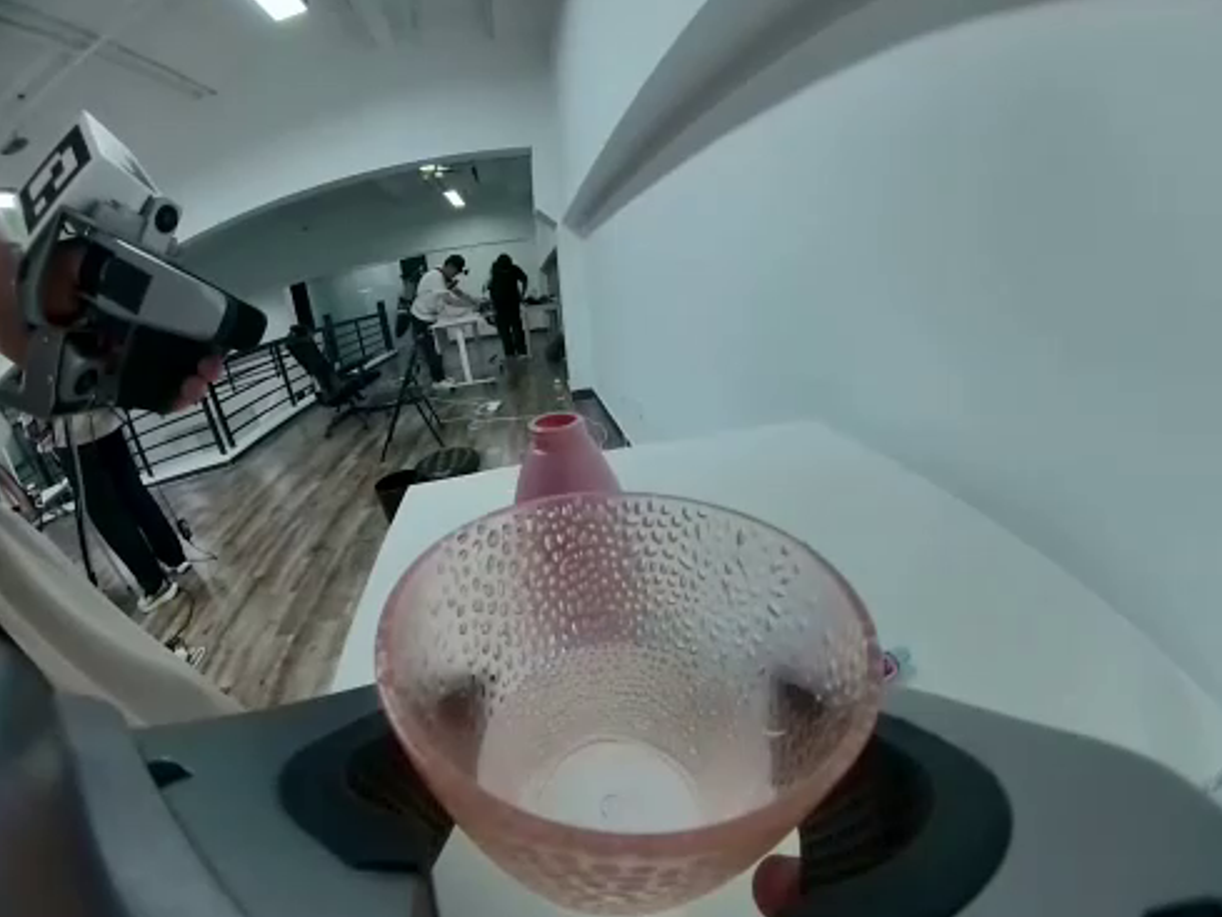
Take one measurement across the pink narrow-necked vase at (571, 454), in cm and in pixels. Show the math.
True size ≈ 4.0 cm
Edge pixels: (522, 461), (604, 450)
Size in pixels = √((604 − 522)² + (461 − 450)²) = 83 px
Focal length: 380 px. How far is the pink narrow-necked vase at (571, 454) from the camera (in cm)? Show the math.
Depth = focal length × true size / size in pixels = 380 × 4.0 / 83 = 18.3 cm
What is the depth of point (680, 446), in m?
0.505
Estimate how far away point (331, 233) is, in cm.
338.4
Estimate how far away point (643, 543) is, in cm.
10.7
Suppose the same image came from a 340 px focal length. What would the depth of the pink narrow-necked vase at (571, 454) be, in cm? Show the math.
Depth = focal length × true size / size in pixels = 340 × 4.0 / 83 = 16.4 cm
